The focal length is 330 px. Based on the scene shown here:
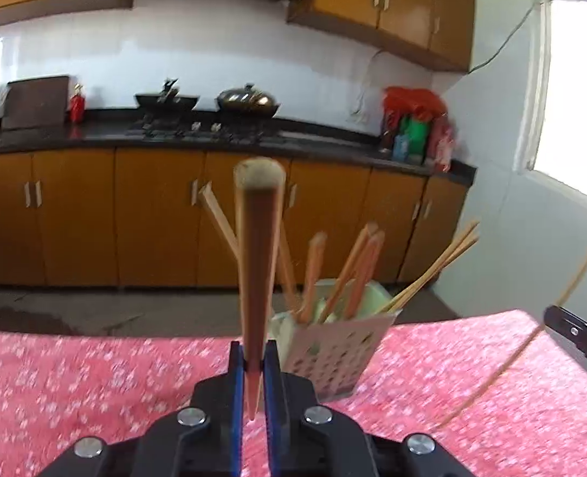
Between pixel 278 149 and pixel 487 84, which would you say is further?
pixel 487 84

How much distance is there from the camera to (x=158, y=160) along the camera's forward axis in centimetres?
126.8

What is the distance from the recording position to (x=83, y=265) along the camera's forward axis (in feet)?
4.37

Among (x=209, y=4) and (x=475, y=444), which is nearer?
(x=475, y=444)

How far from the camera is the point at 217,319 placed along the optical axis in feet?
4.85

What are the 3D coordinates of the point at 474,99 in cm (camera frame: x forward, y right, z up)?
(178.4, 118.1, 90.8)

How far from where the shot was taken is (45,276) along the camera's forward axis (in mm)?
1280

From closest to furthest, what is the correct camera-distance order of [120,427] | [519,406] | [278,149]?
1. [120,427]
2. [519,406]
3. [278,149]

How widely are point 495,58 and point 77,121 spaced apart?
2468 millimetres

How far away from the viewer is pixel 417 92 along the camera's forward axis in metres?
1.99

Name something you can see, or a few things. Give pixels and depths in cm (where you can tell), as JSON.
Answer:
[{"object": "red floral cloth", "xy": [49, 394], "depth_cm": 27.6}, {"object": "pale perforated utensil holder", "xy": [334, 350], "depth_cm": 33.3}, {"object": "kitchen counter", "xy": [147, 139], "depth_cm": 122.8}, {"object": "wooden chopstick", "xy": [256, 264]}]

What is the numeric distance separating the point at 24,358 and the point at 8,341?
0.156ft

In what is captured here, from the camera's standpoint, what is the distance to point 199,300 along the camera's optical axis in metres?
1.58

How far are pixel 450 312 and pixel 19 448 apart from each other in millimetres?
2173

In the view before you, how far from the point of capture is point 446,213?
6.185ft

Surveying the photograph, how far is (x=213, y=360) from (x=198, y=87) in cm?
170.6

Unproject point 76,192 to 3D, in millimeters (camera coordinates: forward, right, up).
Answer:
(1189, -910, 217)

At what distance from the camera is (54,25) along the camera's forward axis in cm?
123.8
